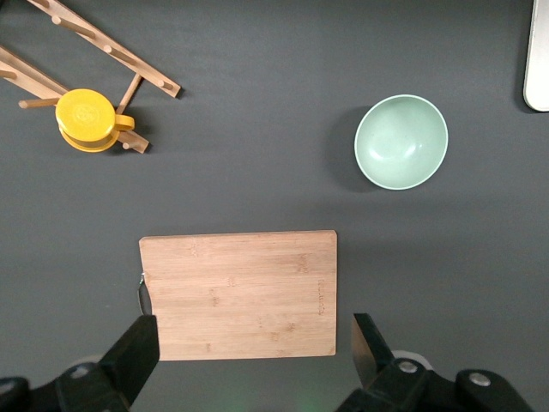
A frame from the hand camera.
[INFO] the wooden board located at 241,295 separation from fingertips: 42.9 cm
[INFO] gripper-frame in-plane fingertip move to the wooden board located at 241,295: left 5.3 cm / down 12.4 cm
